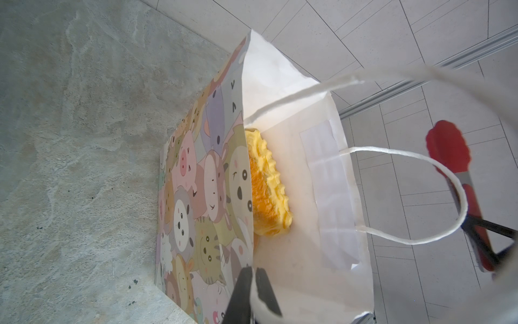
Question: How far left or right of the fingertips is the smooth yellow-orange bread?
Answer: 1.1 in right.

Question: Along the line the hand is pointing, how far ahead of the fingertips does the smooth yellow-orange bread lie?
Answer: 4.4 in.

